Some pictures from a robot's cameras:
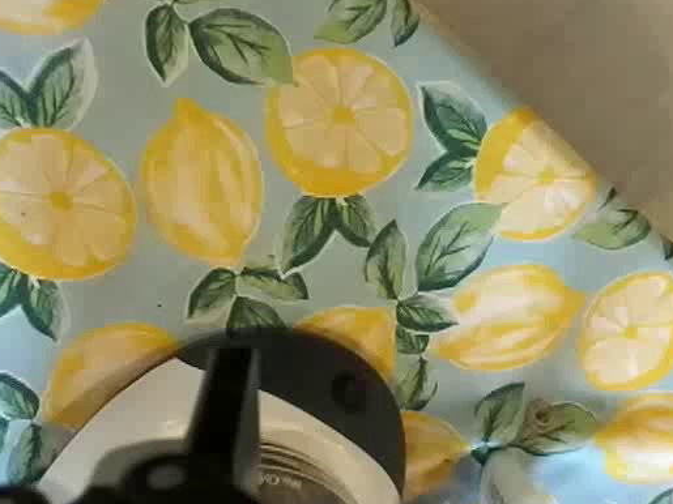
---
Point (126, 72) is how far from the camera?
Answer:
It's roughly 457 mm from the lens.
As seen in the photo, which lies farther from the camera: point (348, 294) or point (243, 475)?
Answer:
Point (348, 294), by depth.
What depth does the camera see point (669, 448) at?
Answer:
About 620 mm from the camera.
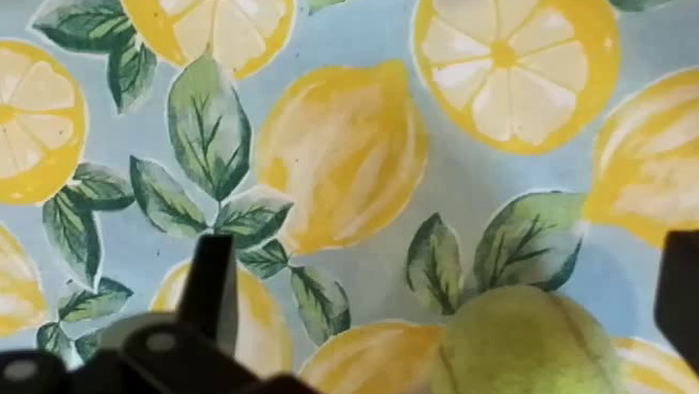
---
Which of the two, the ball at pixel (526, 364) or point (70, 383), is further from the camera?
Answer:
The ball at pixel (526, 364) is further away.
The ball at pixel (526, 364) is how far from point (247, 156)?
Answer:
About 141 mm apart.
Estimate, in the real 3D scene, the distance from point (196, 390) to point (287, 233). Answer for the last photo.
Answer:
I'd say 231 mm.
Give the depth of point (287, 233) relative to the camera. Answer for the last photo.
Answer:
334 mm, roughly.
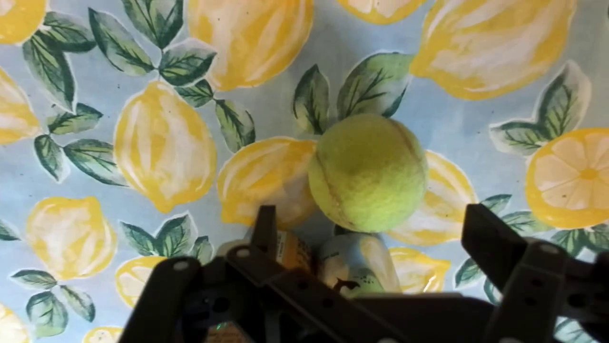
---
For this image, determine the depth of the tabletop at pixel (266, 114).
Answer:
The depth is 221 mm.
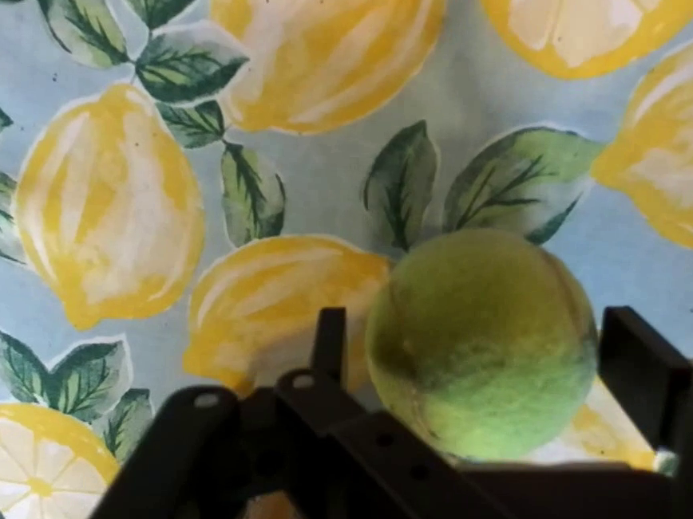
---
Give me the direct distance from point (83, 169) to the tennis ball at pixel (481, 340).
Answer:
It's about 155 mm.
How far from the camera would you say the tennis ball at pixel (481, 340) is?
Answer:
The tennis ball at pixel (481, 340) sits about 134 mm away.
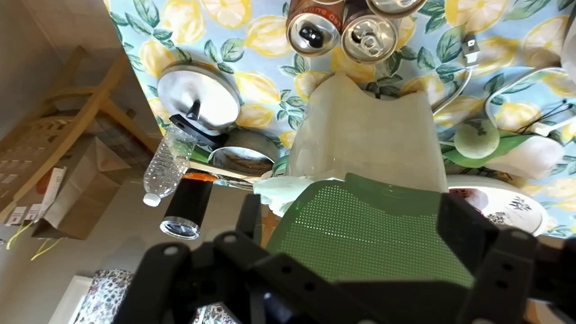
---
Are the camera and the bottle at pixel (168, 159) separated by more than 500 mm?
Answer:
Yes.
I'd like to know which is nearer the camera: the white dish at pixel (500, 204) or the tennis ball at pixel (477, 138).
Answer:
Looks like the tennis ball.
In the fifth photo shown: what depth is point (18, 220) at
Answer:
About 1323 mm.
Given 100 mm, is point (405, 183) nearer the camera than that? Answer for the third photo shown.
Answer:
No.
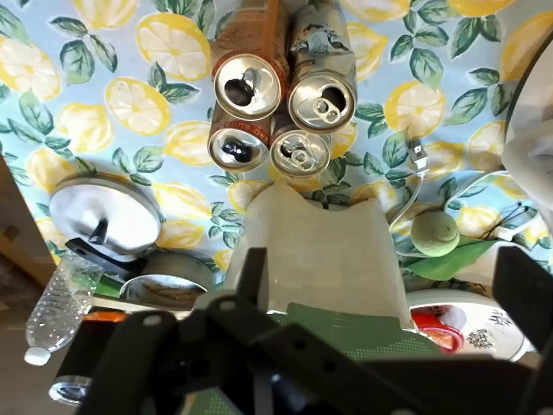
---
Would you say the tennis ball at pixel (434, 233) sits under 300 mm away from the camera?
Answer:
No.
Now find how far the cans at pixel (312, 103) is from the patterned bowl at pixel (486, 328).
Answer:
About 651 mm apart.
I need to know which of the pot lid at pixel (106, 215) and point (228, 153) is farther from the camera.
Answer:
The pot lid at pixel (106, 215) lies farther out.
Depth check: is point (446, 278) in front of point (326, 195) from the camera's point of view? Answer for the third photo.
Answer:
No.
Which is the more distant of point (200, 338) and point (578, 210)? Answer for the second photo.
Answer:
That's point (578, 210).
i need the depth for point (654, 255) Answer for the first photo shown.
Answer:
Looks like 565 mm.
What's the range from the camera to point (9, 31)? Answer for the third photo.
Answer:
212 mm from the camera.
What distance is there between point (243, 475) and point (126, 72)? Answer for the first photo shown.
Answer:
About 356 mm.
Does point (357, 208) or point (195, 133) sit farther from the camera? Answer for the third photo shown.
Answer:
Point (195, 133) is farther.
